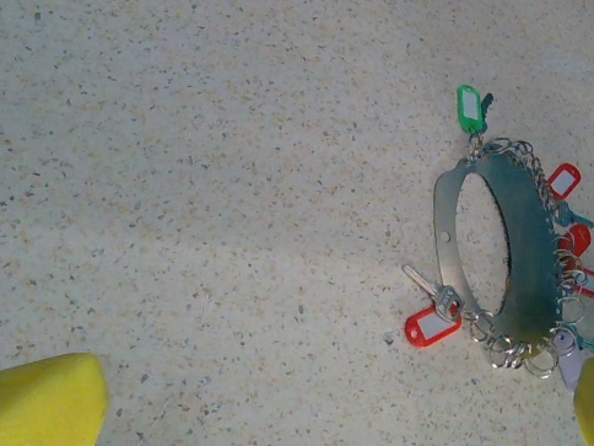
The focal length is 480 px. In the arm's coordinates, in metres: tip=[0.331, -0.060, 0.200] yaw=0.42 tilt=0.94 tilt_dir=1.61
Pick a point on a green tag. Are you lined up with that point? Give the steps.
Green tag: pixel (468, 108)
Spot straight below the gripper: (178, 386)
Error right in the picture ≈ 0.211 m
Error up in the picture ≈ 0.227 m
Picture right, in the arm's axes = (cos(yaw), sin(yaw)) = (cos(0.42), sin(0.42)) = (0.913, 0.408)
Picture up, in the arm's axes = (-sin(yaw), cos(yaw)) = (-0.408, 0.913)
Move = error right · picture right + error up · picture up = 0.211 · (0.913, 0.408) + 0.227 · (-0.408, 0.913) = (0.100, 0.293) m
Target = tip + move = (0.331, -0.060) + (0.100, 0.293) = (0.431, 0.233) m
Distance to move = √(0.100² + 0.293²) = 0.310 m
Lined up (within 0.02 m)? 0.310 ≥ 0.02, so no
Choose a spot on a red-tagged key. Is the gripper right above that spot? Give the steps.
Red-tagged key: pixel (431, 329)
Spot straight below the gripper: (178, 386)
Error right in the picture ≈ 0.163 m
Error up in the picture ≈ 0.040 m
Picture right, in the arm's axes = (cos(yaw), sin(yaw)) = (cos(0.42), sin(0.42)) = (0.913, 0.408)
Picture up, in the arm's axes = (-sin(yaw), cos(yaw)) = (-0.408, 0.913)
Move = error right · picture right + error up · picture up = 0.163 · (0.913, 0.408) + 0.040 · (-0.408, 0.913) = (0.132, 0.103) m
Target = tip + move = (0.331, -0.060) + (0.132, 0.103) = (0.463, 0.043) m
Distance to move = √(0.132² + 0.103²) = 0.167 m
Lined up (within 0.02 m)? 0.167 ≥ 0.02, so no
